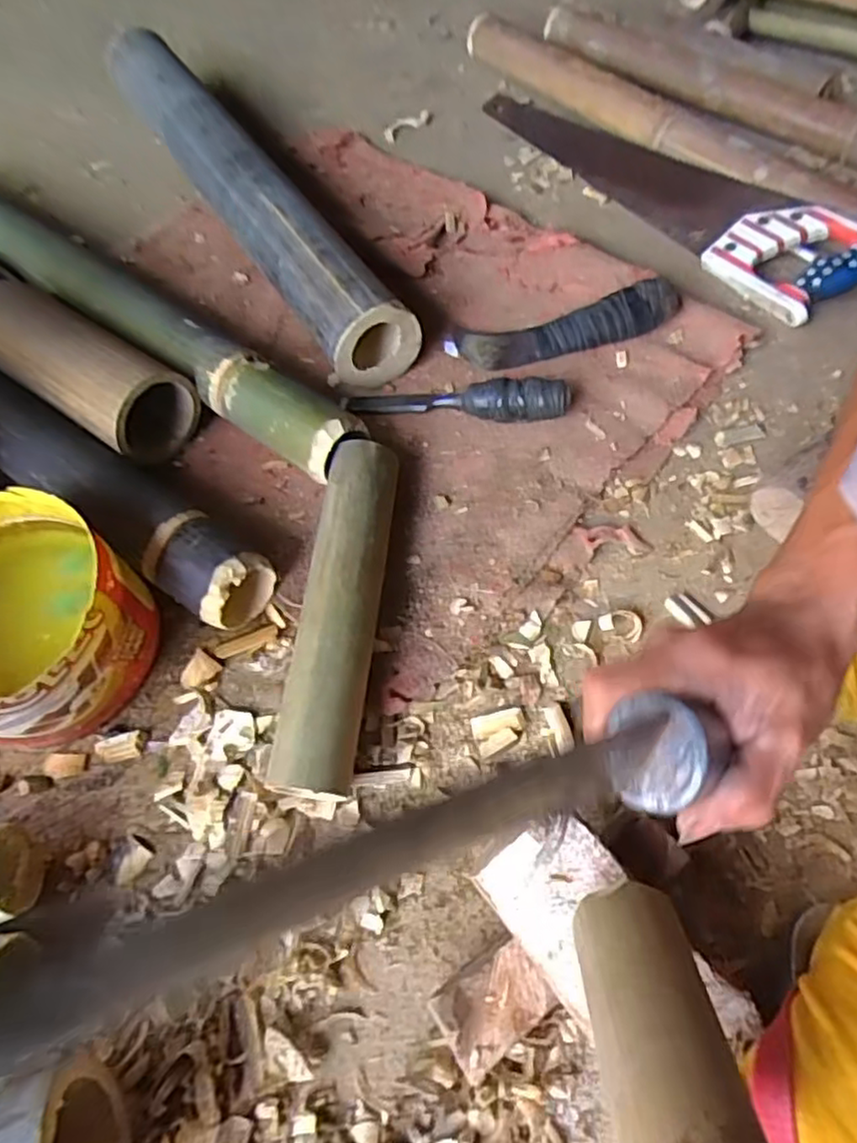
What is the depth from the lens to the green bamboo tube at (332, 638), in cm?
48.5
